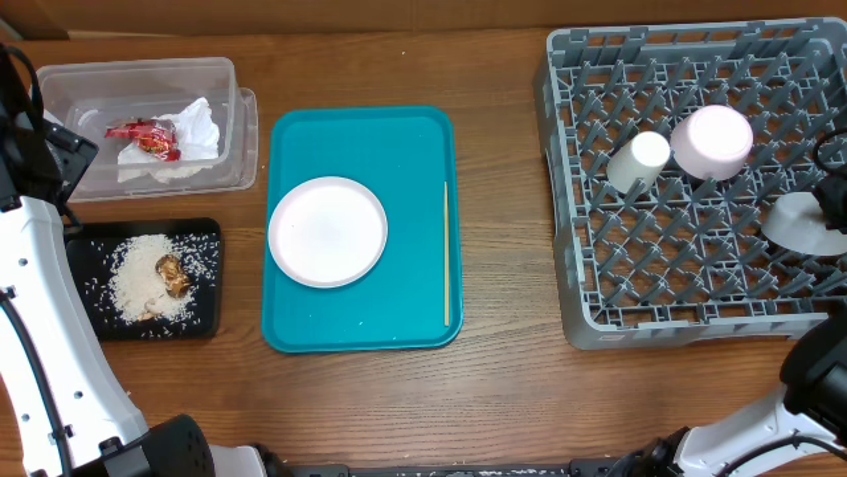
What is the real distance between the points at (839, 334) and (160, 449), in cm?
51.2
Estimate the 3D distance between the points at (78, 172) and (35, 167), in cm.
17.9
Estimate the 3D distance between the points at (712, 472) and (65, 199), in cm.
70.6
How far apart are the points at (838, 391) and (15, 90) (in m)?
0.689
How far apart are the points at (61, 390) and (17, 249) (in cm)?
9.4
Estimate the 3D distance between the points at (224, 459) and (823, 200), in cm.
75.6
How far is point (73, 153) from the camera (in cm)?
57.7
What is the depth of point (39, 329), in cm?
38.3
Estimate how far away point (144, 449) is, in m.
0.379
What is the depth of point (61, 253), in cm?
42.4
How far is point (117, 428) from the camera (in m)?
0.385
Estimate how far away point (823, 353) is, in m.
0.480
